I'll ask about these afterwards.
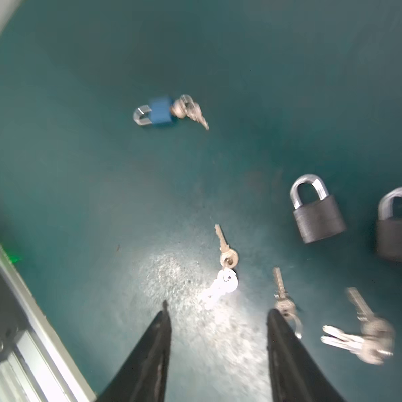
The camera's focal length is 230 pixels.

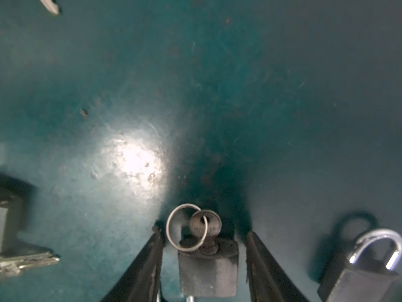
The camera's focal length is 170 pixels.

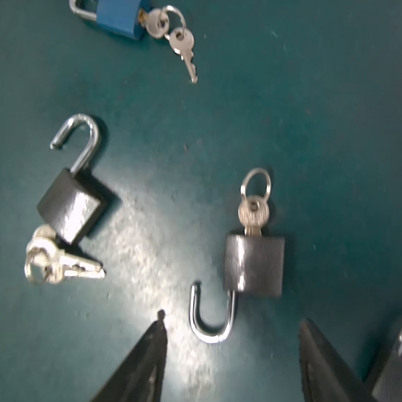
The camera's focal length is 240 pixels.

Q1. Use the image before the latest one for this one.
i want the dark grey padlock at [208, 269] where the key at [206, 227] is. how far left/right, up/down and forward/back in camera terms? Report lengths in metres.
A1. left 0.001 m, up 0.018 m and forward 0.003 m

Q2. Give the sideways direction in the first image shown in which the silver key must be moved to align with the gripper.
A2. left

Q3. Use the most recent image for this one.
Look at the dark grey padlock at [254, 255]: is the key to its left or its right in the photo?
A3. left

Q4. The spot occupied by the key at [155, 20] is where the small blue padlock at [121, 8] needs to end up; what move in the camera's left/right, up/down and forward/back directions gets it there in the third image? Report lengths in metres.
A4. right 0.018 m, down 0.004 m and forward 0.003 m

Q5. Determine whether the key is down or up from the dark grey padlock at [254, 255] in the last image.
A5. up

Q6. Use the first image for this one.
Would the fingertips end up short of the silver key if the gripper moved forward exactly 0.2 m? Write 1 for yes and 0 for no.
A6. 0

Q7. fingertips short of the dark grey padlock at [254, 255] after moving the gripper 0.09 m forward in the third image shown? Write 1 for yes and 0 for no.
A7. 0

